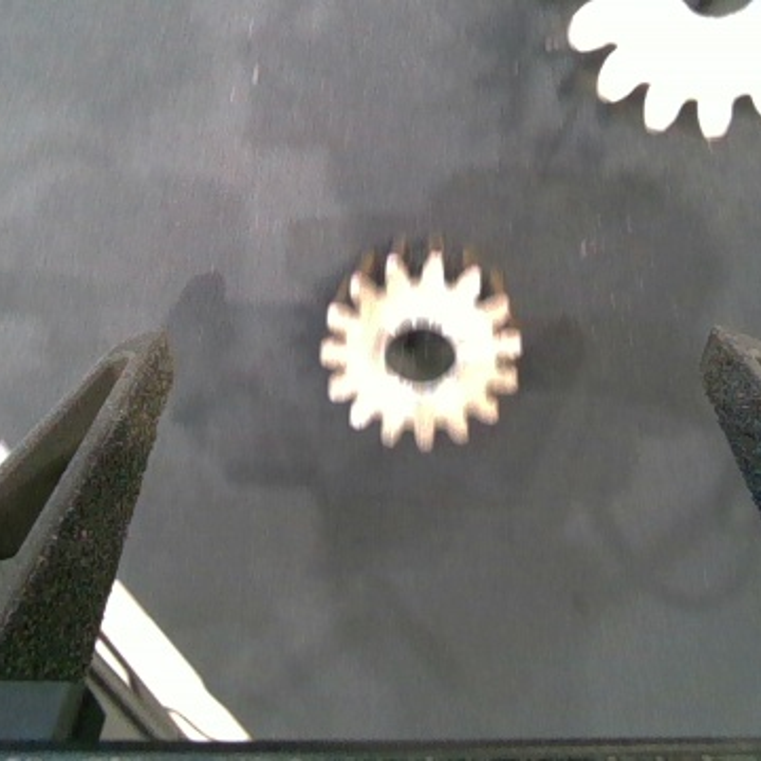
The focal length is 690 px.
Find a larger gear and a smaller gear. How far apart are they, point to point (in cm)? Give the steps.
Larger gear: at (724, 51), depth ≈ 11.3 cm
Smaller gear: at (421, 347), depth ≈ 14.9 cm
Offset in the image plane ≈ 6.7 cm
Depth offset = 14.9 - 11.3 = 3.6 cm
Straight-line distance = √(offset in the image plane² + depth offset²) = √(6.7² + 3.6²) = 7.6 cm
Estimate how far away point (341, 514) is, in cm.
19.1
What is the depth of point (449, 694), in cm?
21.5
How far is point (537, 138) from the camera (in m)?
0.147
